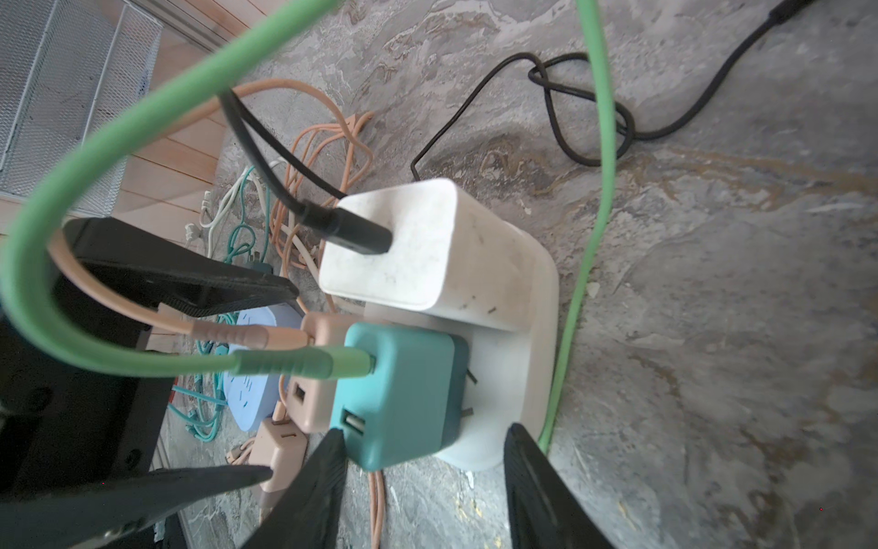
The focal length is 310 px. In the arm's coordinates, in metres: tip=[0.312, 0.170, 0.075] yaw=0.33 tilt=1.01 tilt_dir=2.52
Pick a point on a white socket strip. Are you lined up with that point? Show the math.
White socket strip: at (512, 370)
Going straight down, the gripper lands at: (414, 444)
Error right in the picture ≈ 0.019 m
Error up in the picture ≈ 0.020 m
Picture right, in the arm's axes = (cos(yaw), sin(yaw)) = (cos(0.33), sin(0.33)) = (0.946, 0.324)
Picture up, in the arm's axes = (-sin(yaw), cos(yaw)) = (-0.324, 0.946)
Move = error right · picture right + error up · picture up = 0.019 · (0.946, 0.324) + 0.020 · (-0.324, 0.946) = (0.011, 0.025) m
Target = tip + move = (0.312, 0.170) + (0.011, 0.025) = (0.323, 0.195) m
Distance to move = √(0.011² + 0.025²) = 0.027 m
Lined up (within 0.02 m)? 0.027 ≥ 0.02, so no
